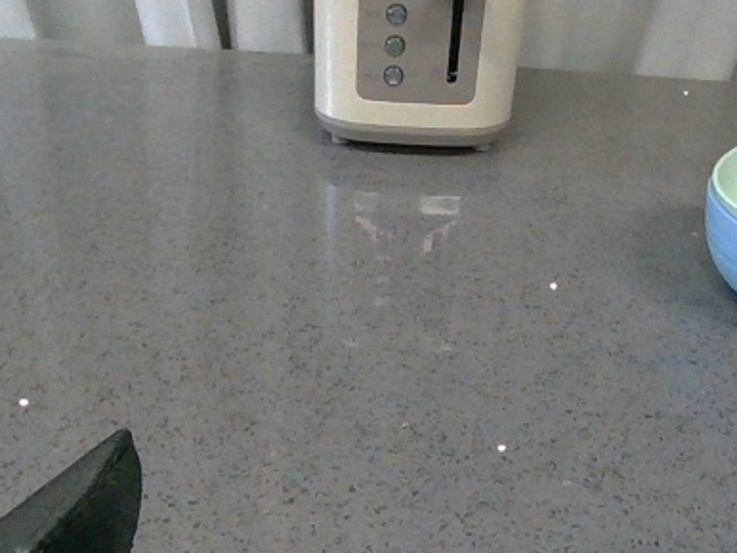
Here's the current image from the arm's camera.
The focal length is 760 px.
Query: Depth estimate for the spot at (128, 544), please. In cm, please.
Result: 9.6
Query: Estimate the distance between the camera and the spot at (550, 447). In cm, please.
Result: 31.1
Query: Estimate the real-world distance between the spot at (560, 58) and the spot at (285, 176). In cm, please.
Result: 39.8
